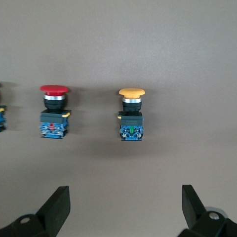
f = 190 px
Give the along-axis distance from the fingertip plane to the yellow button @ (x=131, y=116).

about 13.3cm

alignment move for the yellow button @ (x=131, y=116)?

right: 0.2cm, up: 4.9cm

